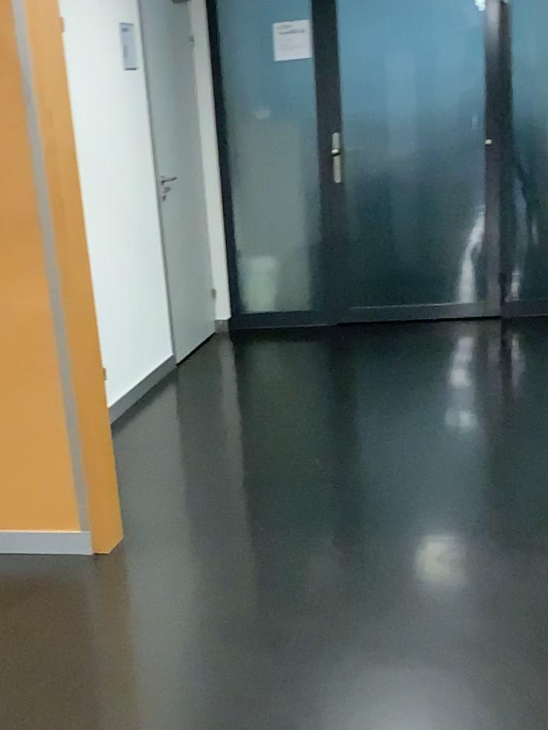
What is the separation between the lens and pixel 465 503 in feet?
13.2

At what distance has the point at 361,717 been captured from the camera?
2662 millimetres

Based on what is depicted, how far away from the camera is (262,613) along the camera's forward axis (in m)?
3.27

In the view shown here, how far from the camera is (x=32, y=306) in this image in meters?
3.63

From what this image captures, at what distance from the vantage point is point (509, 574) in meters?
3.44

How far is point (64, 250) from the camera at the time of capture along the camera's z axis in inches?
143

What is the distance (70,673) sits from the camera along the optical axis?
2.98 meters

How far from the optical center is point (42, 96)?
3.51m
